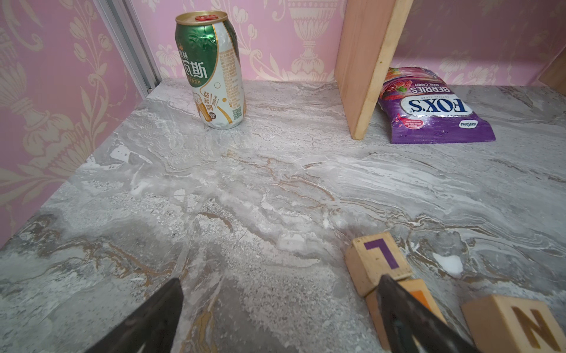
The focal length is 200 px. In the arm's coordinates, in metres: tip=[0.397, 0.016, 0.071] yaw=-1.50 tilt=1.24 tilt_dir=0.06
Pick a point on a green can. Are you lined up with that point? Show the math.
Green can: pixel (211, 70)
Spot straight below the gripper: (279, 315)
Gap right in the image ~ -0.073 m
Gap up in the image ~ 0.196 m
Image right, in the arm's axes = (cos(yaw), sin(yaw)) = (cos(-1.50), sin(-1.50)) = (0.071, -0.997)
Image up, in the arm's axes = (-sin(yaw), cos(yaw)) = (0.997, 0.071)
Move = gap right * image right + gap up * image up = -0.073 * (0.071, -0.997) + 0.196 * (0.997, 0.071) = (0.190, 0.087) m
Goal = tip + move = (0.397, 0.016) + (0.190, 0.087) = (0.587, 0.103) m
Distance to move = sqrt(0.190**2 + 0.087**2) = 0.209 m
Lined up (within 0.02 m)? 0.209 >= 0.02, so no
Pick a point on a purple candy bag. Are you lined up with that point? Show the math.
Purple candy bag: pixel (429, 106)
Spot straight below the gripper: (279, 315)
Gap right in the image ~ 0.195 m
Gap up in the image ~ 0.208 m
Image right, in the arm's axes = (cos(yaw), sin(yaw)) = (cos(-1.50), sin(-1.50)) = (0.071, -0.997)
Image up, in the arm's axes = (-sin(yaw), cos(yaw)) = (0.997, 0.071)
Move = gap right * image right + gap up * image up = 0.195 * (0.071, -0.997) + 0.208 * (0.997, 0.071) = (0.221, -0.180) m
Goal = tip + move = (0.397, 0.016) + (0.221, -0.180) = (0.618, -0.164) m
Distance to move = sqrt(0.221**2 + (-0.180)**2) = 0.285 m
Lined up (within 0.02 m)? 0.285 >= 0.02, so no
